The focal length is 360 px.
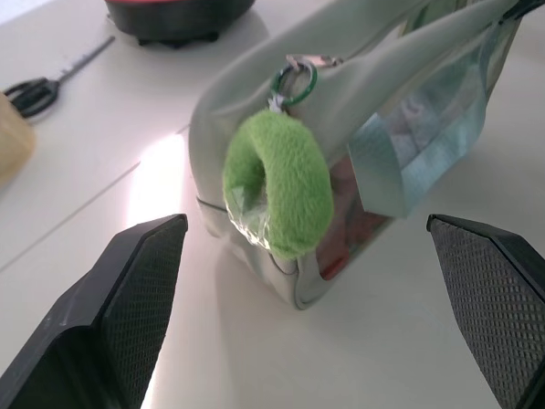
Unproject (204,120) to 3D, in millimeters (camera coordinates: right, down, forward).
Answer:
(-31, -38, 165)

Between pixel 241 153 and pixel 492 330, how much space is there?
0.101 m

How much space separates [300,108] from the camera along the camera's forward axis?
0.142m

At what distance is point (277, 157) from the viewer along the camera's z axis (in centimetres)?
12.4

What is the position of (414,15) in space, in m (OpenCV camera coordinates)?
(0.086, -0.115, 0.215)

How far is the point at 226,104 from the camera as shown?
16.4cm

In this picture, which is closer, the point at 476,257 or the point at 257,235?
the point at 476,257

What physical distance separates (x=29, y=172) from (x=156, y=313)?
342 millimetres

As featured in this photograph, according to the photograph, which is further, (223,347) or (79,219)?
(79,219)

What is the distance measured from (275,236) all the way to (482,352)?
0.220 feet

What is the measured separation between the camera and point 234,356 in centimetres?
22.8

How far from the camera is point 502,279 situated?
71 millimetres

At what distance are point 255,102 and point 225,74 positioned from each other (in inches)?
1.02

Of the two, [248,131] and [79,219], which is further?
[79,219]

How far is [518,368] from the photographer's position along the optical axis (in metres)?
0.064

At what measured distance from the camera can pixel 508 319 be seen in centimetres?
6.8

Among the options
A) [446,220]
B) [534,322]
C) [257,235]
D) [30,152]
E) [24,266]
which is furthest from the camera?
[30,152]

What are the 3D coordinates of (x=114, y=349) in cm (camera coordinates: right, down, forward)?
(-2.7, 2.5, 6.1)

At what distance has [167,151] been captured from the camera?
1.144ft

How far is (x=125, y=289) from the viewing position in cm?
6.4

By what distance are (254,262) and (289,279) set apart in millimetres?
31

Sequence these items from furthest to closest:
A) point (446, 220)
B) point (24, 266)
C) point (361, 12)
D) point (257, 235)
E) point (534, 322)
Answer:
point (24, 266) > point (361, 12) > point (257, 235) > point (446, 220) > point (534, 322)

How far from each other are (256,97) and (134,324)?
112mm
